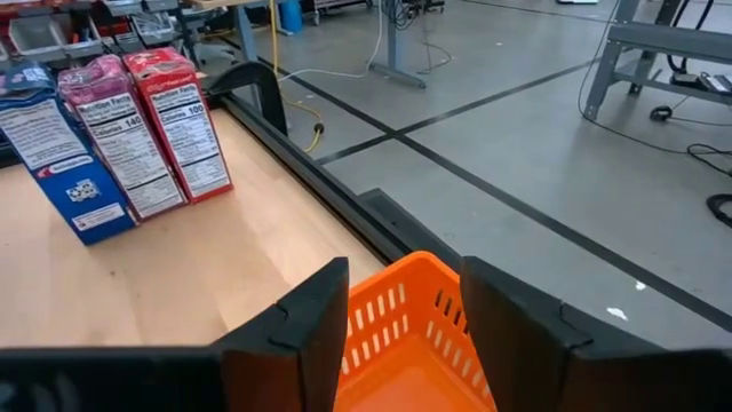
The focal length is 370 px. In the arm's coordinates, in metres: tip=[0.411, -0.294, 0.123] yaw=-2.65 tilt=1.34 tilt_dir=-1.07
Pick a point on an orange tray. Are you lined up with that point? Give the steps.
Orange tray: at (406, 342)
Going straight down, the gripper lands: below the image
Gap right in the image ≈ 0.006 m
Gap up in the image ≈ 0.054 m
Image right, in the arm's axes = (cos(yaw), sin(yaw)) = (cos(-2.65), sin(-2.65)) = (-0.882, -0.472)
Image up, in the arm's axes = (-sin(yaw), cos(yaw)) = (0.472, -0.882)
Move = gap right × image right + gap up × image up = 0.006 × (-0.882, -0.472) + 0.054 × (0.472, -0.882) = (0.020, -0.050) m
Goal = tip + move = (0.411, -0.294) + (0.020, -0.050) = (0.431, -0.344) m
Distance to move = √(0.020² + (-0.050)²) = 0.054 m
Lined up (within 0.02 m)? 0.054 ≥ 0.02, so no
